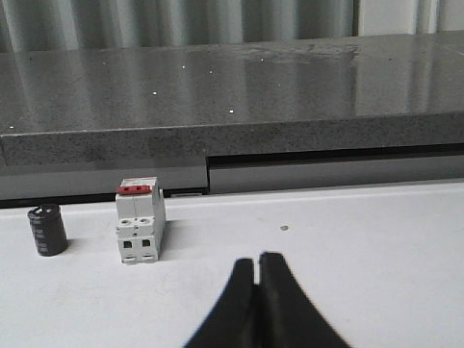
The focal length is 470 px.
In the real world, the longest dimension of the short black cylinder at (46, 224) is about 2.1 inches.
